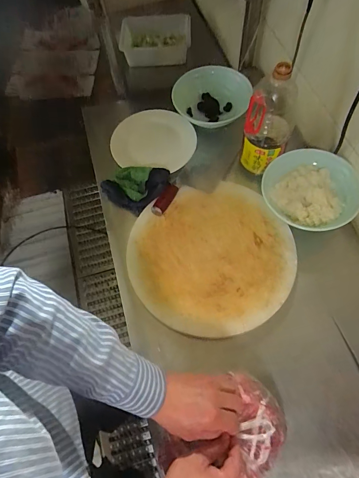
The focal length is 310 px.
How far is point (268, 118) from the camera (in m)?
0.69
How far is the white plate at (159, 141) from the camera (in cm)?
91.5
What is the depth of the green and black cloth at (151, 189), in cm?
82.5
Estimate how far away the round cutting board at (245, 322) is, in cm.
72.4
